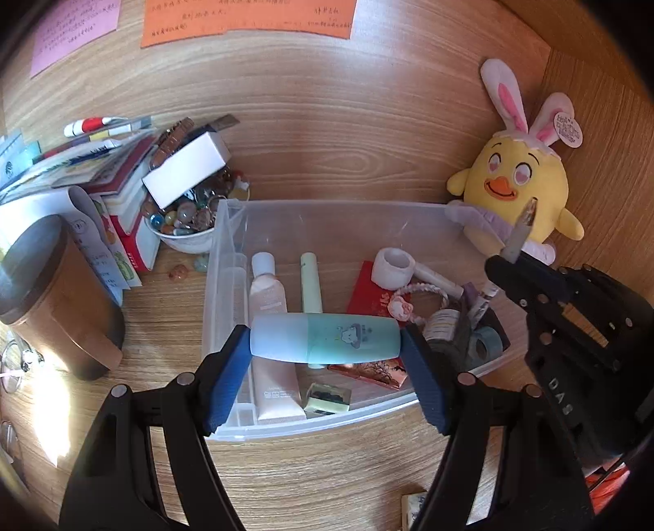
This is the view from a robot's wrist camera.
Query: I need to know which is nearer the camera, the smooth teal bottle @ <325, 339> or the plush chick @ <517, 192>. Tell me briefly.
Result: Going with the smooth teal bottle.
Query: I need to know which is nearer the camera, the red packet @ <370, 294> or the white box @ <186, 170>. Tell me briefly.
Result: Going with the white box.
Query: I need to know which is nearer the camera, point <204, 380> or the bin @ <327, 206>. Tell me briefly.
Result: Going with point <204, 380>.
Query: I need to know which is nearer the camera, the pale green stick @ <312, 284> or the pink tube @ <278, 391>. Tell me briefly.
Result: Going with the pink tube.
